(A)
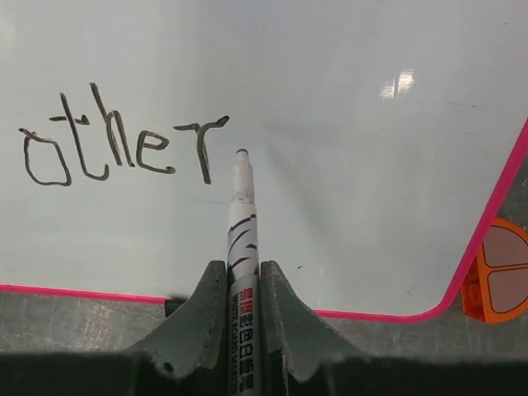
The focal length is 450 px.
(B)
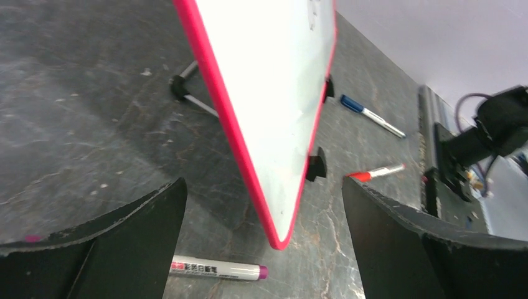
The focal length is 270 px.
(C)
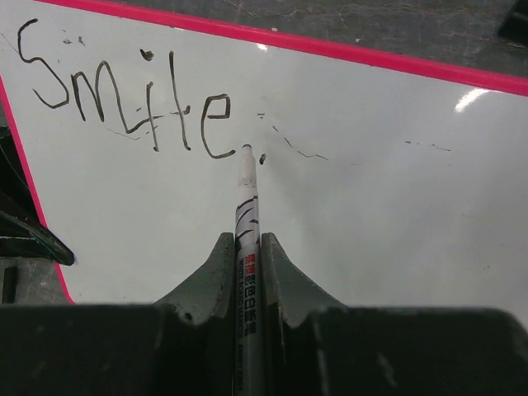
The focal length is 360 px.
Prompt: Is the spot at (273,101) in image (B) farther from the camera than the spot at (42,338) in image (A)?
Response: No.

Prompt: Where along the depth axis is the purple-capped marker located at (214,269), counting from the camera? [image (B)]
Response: 17.3 centimeters.

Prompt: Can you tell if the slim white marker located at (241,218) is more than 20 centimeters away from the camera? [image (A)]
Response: No.

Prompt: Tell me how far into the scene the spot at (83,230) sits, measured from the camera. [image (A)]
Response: 24.4 centimeters.

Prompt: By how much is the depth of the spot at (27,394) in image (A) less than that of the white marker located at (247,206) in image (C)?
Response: 11.2 centimeters.

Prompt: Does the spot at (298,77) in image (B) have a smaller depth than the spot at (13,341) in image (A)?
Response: Yes.

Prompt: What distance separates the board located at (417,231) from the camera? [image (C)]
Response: 18.6 centimeters.

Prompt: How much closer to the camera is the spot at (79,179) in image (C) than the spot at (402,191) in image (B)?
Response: 10.7 centimeters.

